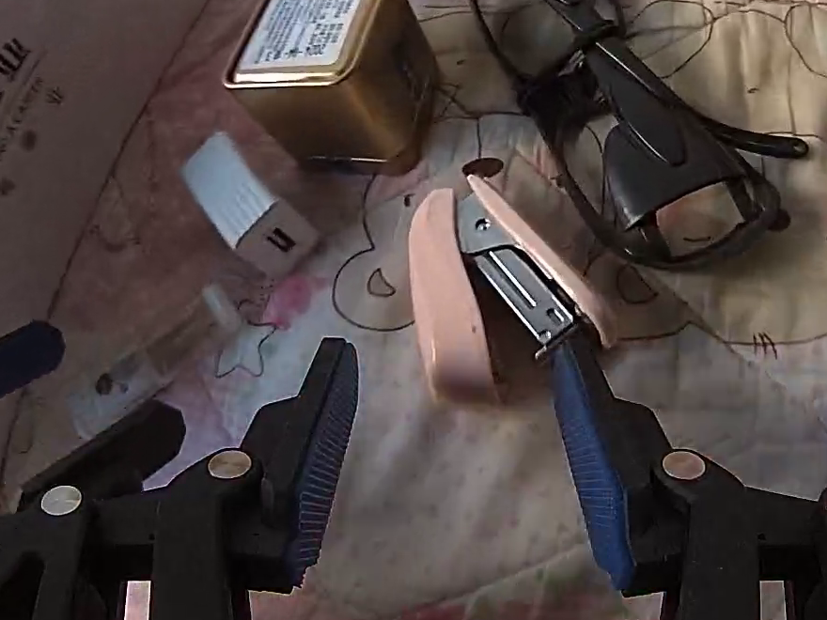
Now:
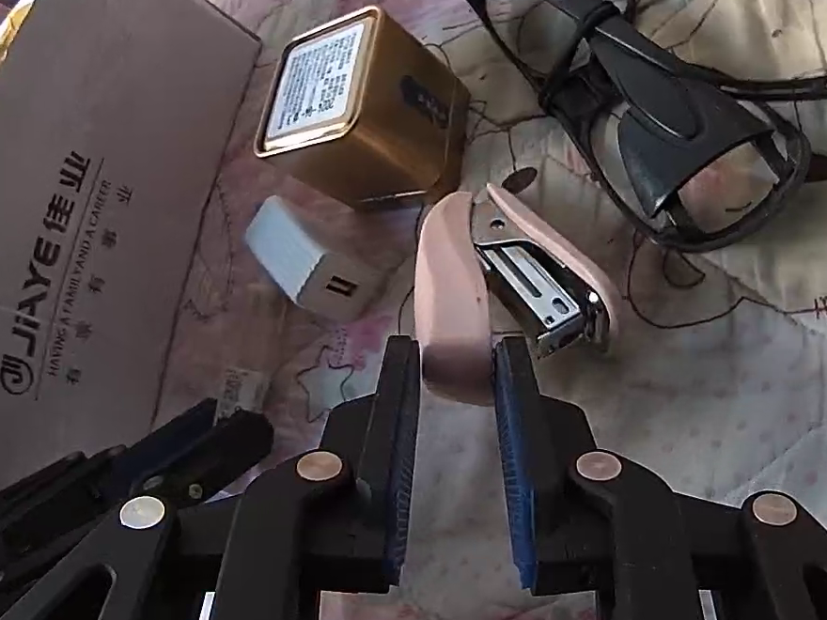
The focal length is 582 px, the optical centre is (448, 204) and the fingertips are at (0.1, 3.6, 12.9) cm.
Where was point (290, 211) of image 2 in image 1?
[238, 152]
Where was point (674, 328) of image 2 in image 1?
[624, 340]
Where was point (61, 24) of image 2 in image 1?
out of view
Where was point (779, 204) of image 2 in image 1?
[743, 243]
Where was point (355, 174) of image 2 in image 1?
[331, 127]
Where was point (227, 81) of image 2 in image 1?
[182, 5]
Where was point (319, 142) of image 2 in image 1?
[301, 86]
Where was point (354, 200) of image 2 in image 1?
[305, 154]
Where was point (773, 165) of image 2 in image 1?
[741, 207]
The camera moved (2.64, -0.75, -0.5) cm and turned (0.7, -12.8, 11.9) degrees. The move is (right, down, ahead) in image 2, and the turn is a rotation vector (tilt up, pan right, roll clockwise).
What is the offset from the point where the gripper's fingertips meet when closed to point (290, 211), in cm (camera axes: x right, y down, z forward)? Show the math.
In image 1: (238, 152)
Lens distortion: small
Corrected for the turn = (238, 152) rotated by (-0.7, 12.8, -11.9) degrees = (370, 191)
Parallax in x = 370 - 290 = 80 px
Pixels from centre = 370 - 448 = -78 px
Depth = (focal length · move right - pixels from centre · move ahead) / parallax = (582 · 2.64 - (-78) · (-0.5)) / 80 = (1536.48 - 39) / 80 = 1497.48 / 80 = 18.7 cm
Right of the camera = (x - centre x) · depth / focal length = (290 - 448) · 18.7 / 582 = -5.1 cm
Down from the camera = (y - centre y) · depth / focal length = (211 - 204) · 18.7 / 582 = 0.2 cm
Offset = (right, down, depth) - fingertips = (-5.1, 0.2, 18.7) - (0.1, 3.6, 12.9) = (-5.2, -3.4, 5.8) cm
Between the fingers? no
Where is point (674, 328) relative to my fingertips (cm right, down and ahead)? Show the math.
In image 1: (624, 340)
Lens distortion: noticeable, but triangulation still works here
Corrected for the turn = (624, 340) rotated by (-0.7, 12.8, -11.9) degrees = (808, 304)
Parallax in x = 808 - 674 = 134 px
Pixels from centre = 808 - 448 = 360 px
Depth = (focal length · move right - pixels from centre · move ahead) / parallax = (582 · 2.64 - 360 · (-0.5)) / 134 = (1536.48 - (-180)) / 134 = 1716.48 / 134 = 12.8 cm
Right of the camera ≈ 5.3 cm
Down from the camera ≈ 2.9 cm
Offset = (right, down, depth) - fingertips = (5.3, 2.9, 12.8) - (0.1, 3.6, 12.9) = (5.2, -0.7, -0.1) cm
Between the fingers? no
